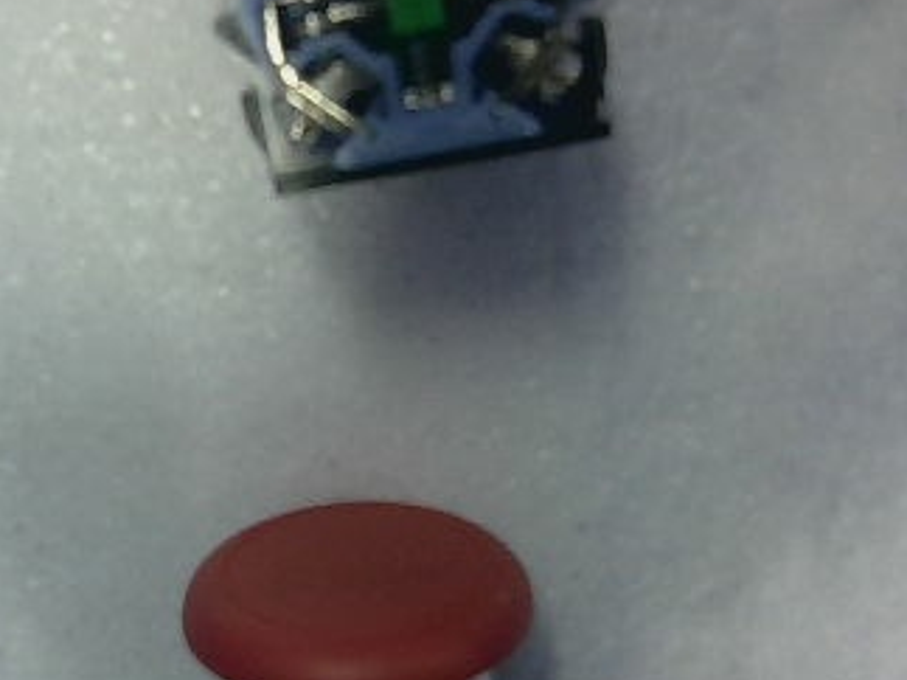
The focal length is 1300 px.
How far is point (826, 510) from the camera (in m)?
0.17
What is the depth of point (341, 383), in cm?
16.3
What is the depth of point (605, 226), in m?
0.16
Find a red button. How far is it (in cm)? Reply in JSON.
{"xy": [338, 611], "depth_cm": 13.9}
